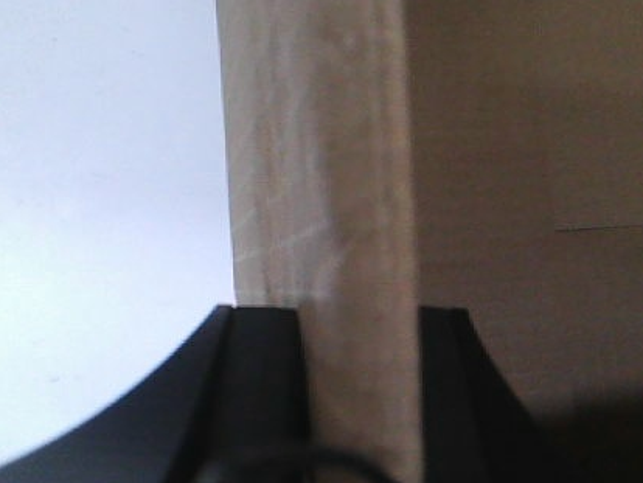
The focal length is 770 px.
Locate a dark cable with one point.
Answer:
(334, 458)

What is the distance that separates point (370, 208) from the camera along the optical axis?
0.249 feet

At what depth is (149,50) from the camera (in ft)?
2.057

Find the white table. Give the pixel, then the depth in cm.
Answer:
(33, 160), 56.4 cm

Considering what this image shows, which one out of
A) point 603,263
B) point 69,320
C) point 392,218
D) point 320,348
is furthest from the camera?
point 69,320

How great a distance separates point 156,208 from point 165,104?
9.7 cm

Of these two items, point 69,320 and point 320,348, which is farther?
point 69,320

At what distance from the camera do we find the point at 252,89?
0.487ft

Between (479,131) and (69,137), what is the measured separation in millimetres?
355

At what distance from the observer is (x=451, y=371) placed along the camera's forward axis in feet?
0.311

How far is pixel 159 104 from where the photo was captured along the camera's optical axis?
0.603m

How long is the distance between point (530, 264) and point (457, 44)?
105 millimetres

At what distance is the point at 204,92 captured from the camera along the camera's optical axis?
609 mm

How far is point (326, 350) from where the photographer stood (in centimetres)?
9.1

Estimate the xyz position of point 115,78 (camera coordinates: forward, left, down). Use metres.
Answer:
(0.611, 0.165, -0.131)

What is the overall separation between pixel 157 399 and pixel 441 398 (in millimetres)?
32

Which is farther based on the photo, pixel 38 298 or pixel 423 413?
pixel 38 298

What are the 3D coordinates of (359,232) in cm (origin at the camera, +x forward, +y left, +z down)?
(7.8, -0.4, -0.1)

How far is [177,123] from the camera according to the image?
1.950ft
